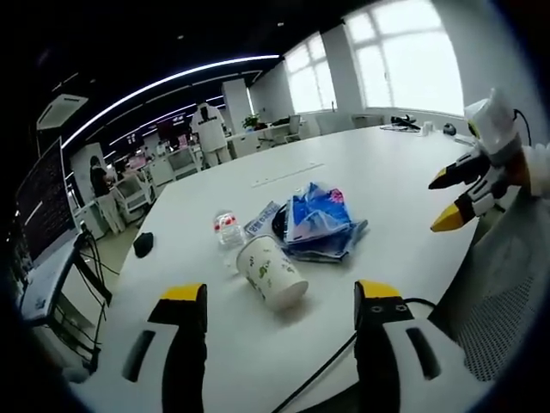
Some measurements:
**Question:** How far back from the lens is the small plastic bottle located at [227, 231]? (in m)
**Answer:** 0.304m.

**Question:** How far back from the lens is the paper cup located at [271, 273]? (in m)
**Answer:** 0.195m.

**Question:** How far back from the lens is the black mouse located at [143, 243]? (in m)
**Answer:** 0.371m.

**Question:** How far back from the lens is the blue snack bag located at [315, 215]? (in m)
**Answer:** 0.257m.

